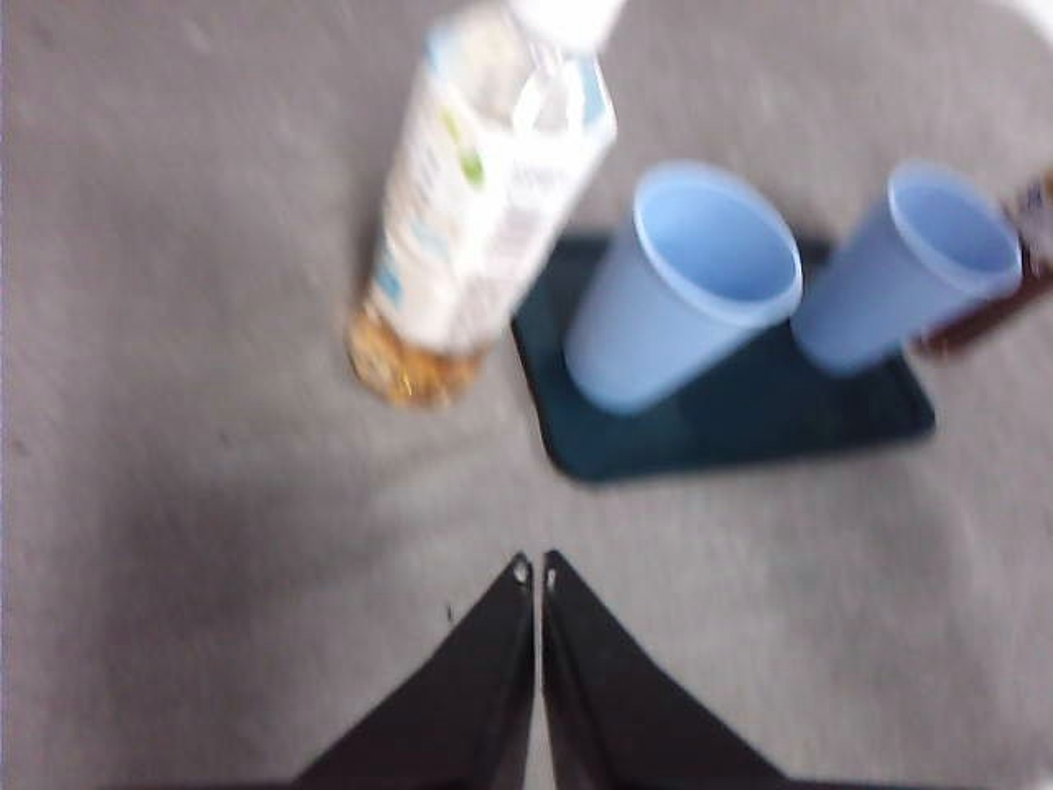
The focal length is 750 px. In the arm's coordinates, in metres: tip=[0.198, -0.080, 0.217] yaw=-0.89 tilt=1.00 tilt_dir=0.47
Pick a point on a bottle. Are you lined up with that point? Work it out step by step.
Bottle: at (510, 127)
Spot straight below the gripper: (374, 777)
Error right in the picture ≈ -0.001 m
Error up in the picture ≈ 0.154 m
Picture right, in the arm's axes = (cos(yaw), sin(yaw)) = (cos(-0.89), sin(-0.89)) = (0.629, -0.777)
Picture up, in the arm's axes = (-sin(yaw), cos(yaw)) = (0.777, 0.629)
Move = error right · picture right + error up · picture up = -0.001 · (0.629, -0.777) + 0.154 · (0.777, 0.629) = (0.119, 0.098) m
Target = tip + move = (0.198, -0.080) + (0.119, 0.098) = (0.317, 0.018) m
Distance to move = √(0.119² + 0.098²) = 0.154 m
Lined up (within 0.02 m)? 0.154 ≥ 0.02, so no
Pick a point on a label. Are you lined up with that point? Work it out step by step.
Label: at (481, 196)
Spot straight below the gripper: (374, 777)
Error right in the picture ≈ -0.003 m
Error up in the picture ≈ 0.153 m
Picture right, in the arm's axes = (cos(yaw), sin(yaw)) = (cos(-0.89), sin(-0.89)) = (0.629, -0.777)
Picture up, in the arm's axes = (-sin(yaw), cos(yaw)) = (0.777, 0.629)
Move = error right · picture right + error up · picture up = -0.003 · (0.629, -0.777) + 0.153 · (0.777, 0.629) = (0.117, 0.099) m
Target = tip + move = (0.198, -0.080) + (0.117, 0.099) = (0.315, 0.019) m
Distance to move = √(0.117² + 0.099²) = 0.153 m
Lined up (within 0.02 m)? 0.153 ≥ 0.02, so no
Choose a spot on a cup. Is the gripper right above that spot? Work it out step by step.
Cup: at (700, 270)
Spot straight below the gripper: (374, 777)
Error right in the picture ≈ 0.126 m
Error up in the picture ≈ 0.224 m
Picture right, in the arm's axes = (cos(yaw), sin(yaw)) = (cos(-0.89), sin(-0.89)) = (0.629, -0.777)
Picture up, in the arm's axes = (-sin(yaw), cos(yaw)) = (0.777, 0.629)
Move = error right · picture right + error up · picture up = 0.126 · (0.629, -0.777) + 0.224 · (0.777, 0.629) = (0.253, 0.043) m
Target = tip + move = (0.198, -0.080) + (0.253, 0.043) = (0.451, -0.037) m
Distance to move = √(0.253² + 0.043²) = 0.257 m
Lined up (within 0.02 m)? 0.257 ≥ 0.02, so no
